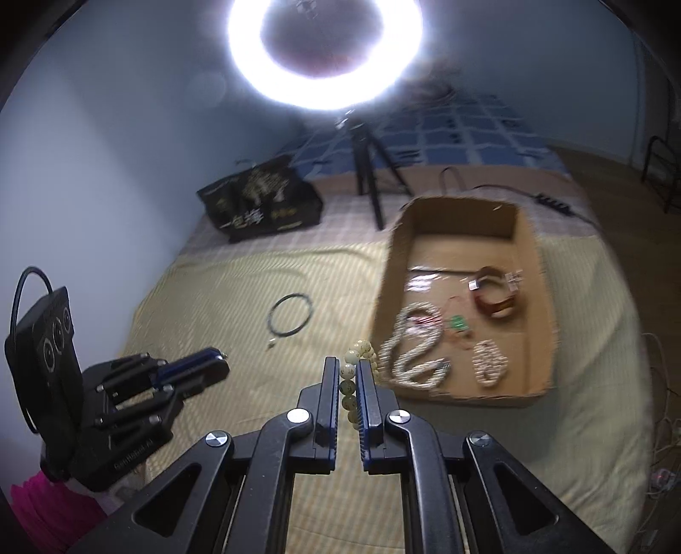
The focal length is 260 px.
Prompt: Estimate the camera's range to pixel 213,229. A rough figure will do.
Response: 25 in

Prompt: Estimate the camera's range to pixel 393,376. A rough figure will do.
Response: 10 in

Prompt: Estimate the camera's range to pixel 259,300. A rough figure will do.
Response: 16 in

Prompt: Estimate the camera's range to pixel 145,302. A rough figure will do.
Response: 20 in

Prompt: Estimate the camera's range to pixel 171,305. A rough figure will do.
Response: 18 in

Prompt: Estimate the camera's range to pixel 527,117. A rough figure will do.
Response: 39 in

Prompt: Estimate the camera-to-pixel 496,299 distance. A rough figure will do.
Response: 11 in

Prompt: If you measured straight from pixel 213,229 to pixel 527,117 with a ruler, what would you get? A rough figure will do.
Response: 68 in

